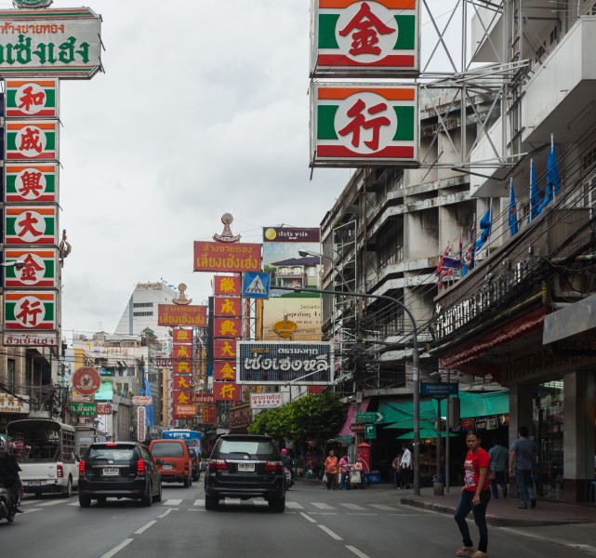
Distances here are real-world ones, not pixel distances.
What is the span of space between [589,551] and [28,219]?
3015 centimetres

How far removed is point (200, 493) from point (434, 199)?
21078 millimetres

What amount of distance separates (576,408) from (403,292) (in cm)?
2661

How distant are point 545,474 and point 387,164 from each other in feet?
38.6

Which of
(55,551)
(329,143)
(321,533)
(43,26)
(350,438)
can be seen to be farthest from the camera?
(350,438)

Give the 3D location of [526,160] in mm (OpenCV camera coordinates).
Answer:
(6077, -3150, 27234)

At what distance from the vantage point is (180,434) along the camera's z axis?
72375 millimetres

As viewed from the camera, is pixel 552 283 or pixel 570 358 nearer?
pixel 552 283

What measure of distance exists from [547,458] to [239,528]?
526 inches

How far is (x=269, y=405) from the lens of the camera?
69375 millimetres

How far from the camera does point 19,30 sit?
143 ft

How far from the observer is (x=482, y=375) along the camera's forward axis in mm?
33438

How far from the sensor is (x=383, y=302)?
5534 cm

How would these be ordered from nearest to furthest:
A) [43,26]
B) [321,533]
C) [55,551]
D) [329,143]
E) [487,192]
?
[55,551]
[321,533]
[329,143]
[487,192]
[43,26]

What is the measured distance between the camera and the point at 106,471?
24.7 meters

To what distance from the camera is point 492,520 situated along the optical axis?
2084 cm

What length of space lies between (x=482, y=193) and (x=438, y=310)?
306 inches

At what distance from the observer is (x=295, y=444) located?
72.7 metres

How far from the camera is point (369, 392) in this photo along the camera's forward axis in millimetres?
52562

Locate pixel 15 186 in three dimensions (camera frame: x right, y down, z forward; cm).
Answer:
(-1125, -368, 4081)

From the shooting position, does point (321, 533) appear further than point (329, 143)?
No

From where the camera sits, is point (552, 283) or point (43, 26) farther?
point (43, 26)

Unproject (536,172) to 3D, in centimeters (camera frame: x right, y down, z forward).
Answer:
(666, -297, 2856)
